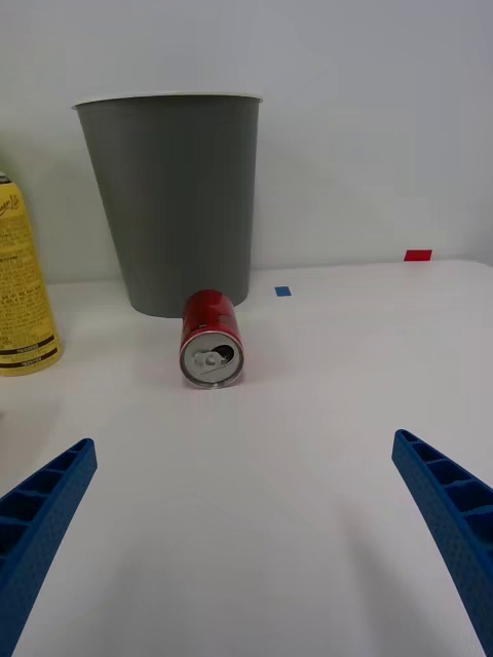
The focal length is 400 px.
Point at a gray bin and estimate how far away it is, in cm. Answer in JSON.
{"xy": [177, 195], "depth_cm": 40.9}
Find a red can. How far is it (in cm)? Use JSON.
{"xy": [211, 345], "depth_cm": 32.0}
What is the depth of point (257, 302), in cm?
51.3
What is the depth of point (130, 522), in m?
0.218
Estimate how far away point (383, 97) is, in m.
0.548
